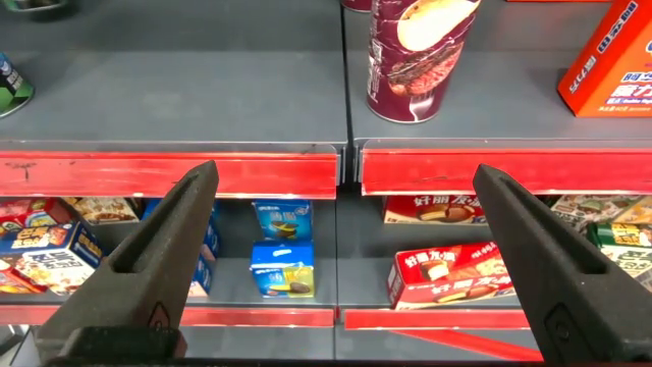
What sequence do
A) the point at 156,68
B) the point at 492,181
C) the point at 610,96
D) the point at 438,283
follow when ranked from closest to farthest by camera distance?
the point at 492,181
the point at 610,96
the point at 156,68
the point at 438,283

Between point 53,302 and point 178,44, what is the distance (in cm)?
50.4

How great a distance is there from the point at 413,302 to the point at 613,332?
466mm

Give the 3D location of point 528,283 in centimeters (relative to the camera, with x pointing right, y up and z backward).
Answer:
(5.6, -2.8, -9.2)

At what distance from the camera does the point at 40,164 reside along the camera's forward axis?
0.913 ft

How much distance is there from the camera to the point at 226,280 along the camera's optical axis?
551 mm

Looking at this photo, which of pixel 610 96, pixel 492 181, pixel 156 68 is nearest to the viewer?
pixel 492 181

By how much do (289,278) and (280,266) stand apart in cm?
3.4

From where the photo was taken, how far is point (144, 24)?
39.8 centimetres

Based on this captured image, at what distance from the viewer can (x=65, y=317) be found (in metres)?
0.065

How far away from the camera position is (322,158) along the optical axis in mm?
290

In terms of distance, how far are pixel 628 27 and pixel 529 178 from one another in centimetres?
11.7

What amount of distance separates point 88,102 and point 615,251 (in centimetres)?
65.6

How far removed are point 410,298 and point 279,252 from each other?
0.204m

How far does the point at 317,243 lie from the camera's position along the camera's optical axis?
58.8 centimetres

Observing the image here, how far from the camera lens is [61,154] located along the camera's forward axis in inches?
10.83

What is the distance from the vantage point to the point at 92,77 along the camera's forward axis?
1.096ft

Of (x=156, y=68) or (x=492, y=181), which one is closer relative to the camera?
(x=492, y=181)

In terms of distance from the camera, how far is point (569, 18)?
38.0cm

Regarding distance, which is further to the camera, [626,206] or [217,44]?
[626,206]

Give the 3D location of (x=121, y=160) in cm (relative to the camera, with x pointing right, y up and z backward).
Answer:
(-17.2, 1.9, -28.0)

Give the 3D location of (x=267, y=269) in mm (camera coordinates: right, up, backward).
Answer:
(-79, -117, -452)

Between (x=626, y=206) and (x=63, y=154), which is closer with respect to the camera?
(x=63, y=154)
